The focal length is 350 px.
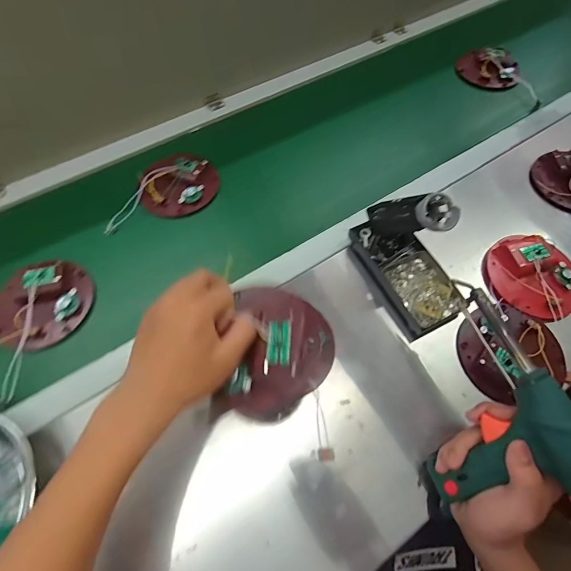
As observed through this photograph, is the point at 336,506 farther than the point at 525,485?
Yes

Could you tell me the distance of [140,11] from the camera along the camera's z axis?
52.1 centimetres

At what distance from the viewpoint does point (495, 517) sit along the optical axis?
0.998 ft

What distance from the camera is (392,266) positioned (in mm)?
461

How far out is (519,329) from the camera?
43.7 cm

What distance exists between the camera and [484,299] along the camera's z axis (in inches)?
13.08

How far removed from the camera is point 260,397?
31.6 centimetres

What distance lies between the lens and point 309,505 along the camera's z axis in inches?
30.40

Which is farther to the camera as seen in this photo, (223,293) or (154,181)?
(154,181)

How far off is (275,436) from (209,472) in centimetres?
16.0

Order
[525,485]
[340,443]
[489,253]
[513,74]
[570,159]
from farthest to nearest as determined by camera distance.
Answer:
[513,74] → [570,159] → [489,253] → [340,443] → [525,485]

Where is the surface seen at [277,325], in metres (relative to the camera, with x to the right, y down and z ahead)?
(-0.007, 0.036, 0.322)

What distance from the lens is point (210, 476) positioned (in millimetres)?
784

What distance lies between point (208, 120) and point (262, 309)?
452 mm

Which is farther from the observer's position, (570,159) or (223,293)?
(570,159)

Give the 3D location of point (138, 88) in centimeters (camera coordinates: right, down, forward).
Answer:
(-24.0, -32.3, 57.3)

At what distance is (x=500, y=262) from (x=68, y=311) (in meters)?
0.568

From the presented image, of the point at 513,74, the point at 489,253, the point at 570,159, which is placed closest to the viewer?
the point at 489,253

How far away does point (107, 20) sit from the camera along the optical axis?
522 mm

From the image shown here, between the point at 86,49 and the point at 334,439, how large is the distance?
65.6 cm

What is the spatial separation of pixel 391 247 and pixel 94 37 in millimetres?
543

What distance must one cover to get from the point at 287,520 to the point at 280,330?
0.639 meters

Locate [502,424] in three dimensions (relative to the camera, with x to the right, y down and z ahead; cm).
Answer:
(19.7, 12.6, 31.9)
